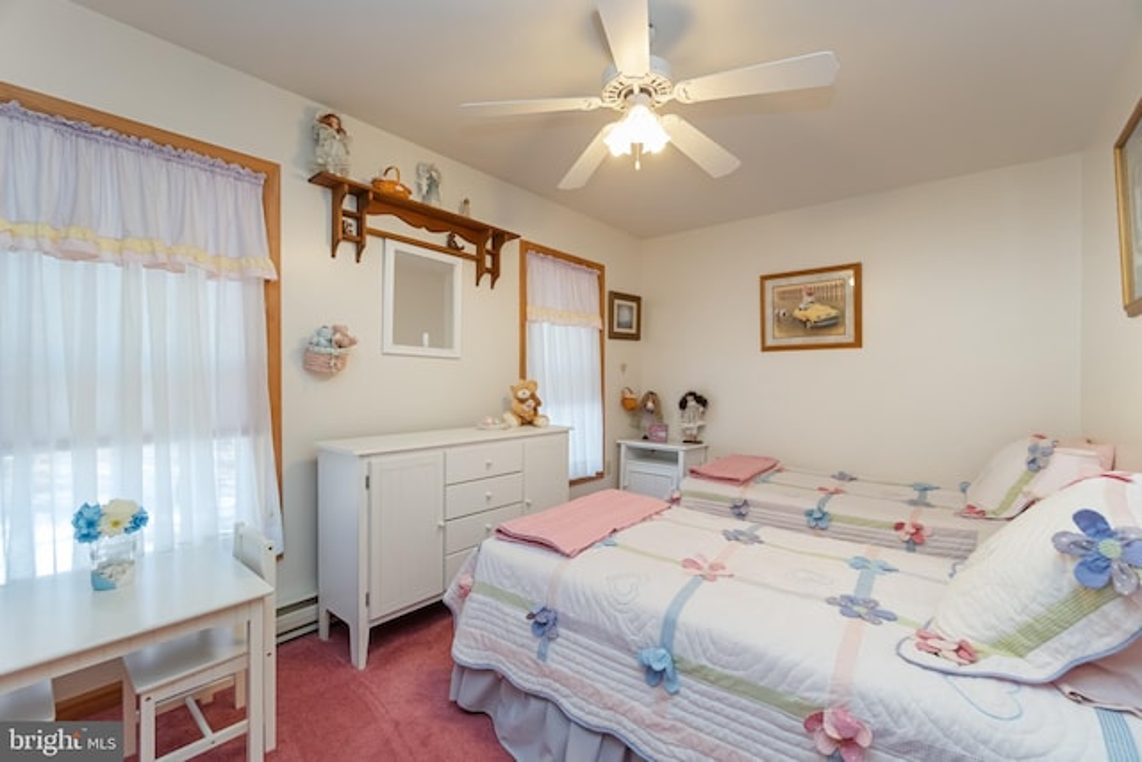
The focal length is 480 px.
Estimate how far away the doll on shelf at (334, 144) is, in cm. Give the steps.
Edge pixels: (331, 112), (332, 173)
Physical span ≈ 28.1 cm
Apparent span = √((332 − 331)² + (173 − 112)²) = 61 px
Distance from the camera = focal length × physical span ÷ apparent span = 480 × 28.1 ÷ 61 = 221.1 cm
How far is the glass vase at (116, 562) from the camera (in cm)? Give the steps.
Edge pixels: (113, 536), (113, 589)
Physical span ≈ 16.4 cm
Apparent span = 589 − 536 = 53 px
Distance from the camera = focal length × physical span ÷ apparent span = 480 × 16.4 ÷ 53 = 148.5 cm
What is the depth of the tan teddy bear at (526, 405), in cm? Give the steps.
Edge pixels: (526, 379), (526, 426)
Physical span ≈ 29.9 cm
Apparent span = 426 − 379 = 47 px
Distance from the camera = focal length × physical span ÷ apparent span = 480 × 29.9 ÷ 47 = 305.4 cm
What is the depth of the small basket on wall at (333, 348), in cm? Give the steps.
Edge pixels: (303, 347), (355, 346)
Physical span ≈ 24.1 cm
Apparent span = √((355 − 303)² + (347 − 346)²) = 52 px
Distance from the camera = focal length × physical span ÷ apparent span = 480 × 24.1 ÷ 52 = 222.5 cm
